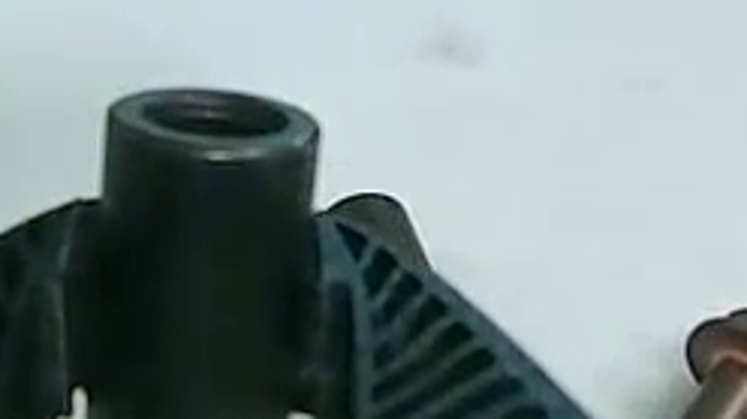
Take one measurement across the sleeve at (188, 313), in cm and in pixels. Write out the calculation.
Actual size: about 2.2 cm
Edges: (70, 310), (314, 318)
Size in the image = sqrt((314 - 70)^2 + (318 - 310)^2) = 244 px
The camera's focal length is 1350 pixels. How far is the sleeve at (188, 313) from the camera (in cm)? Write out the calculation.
Depth = focal length * actual size / size in the image = 1350 * 2.2 / 244 = 12.2 cm
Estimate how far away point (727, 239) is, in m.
0.257
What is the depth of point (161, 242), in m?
0.117
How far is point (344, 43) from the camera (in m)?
0.326
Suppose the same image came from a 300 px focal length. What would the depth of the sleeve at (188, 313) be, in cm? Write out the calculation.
Depth = focal length * actual size / size in the image = 300 * 2.2 / 244 = 2.7 cm
